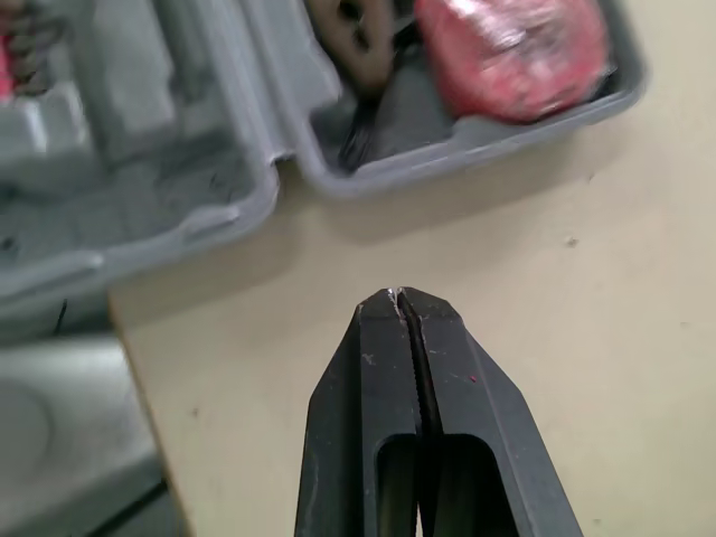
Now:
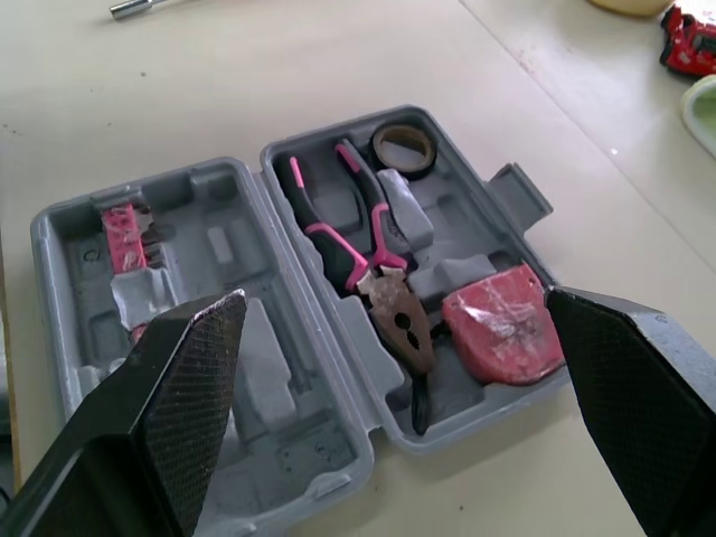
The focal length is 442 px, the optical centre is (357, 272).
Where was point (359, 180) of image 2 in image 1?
out of view
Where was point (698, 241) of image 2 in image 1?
out of view
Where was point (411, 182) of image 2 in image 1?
out of view
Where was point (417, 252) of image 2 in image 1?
out of view
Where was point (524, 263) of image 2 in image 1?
out of view
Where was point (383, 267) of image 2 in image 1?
out of view
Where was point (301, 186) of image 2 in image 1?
out of view
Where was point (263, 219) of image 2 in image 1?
out of view
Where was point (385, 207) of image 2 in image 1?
out of view
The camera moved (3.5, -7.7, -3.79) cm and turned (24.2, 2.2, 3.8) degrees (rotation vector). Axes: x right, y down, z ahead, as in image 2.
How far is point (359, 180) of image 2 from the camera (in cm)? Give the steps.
In image 1: out of view, so can't triangulate
Depth by eye ≈ 27.1 cm
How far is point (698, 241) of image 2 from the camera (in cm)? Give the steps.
In image 1: out of view, so can't triangulate
Depth by eye ≈ 28.8 cm
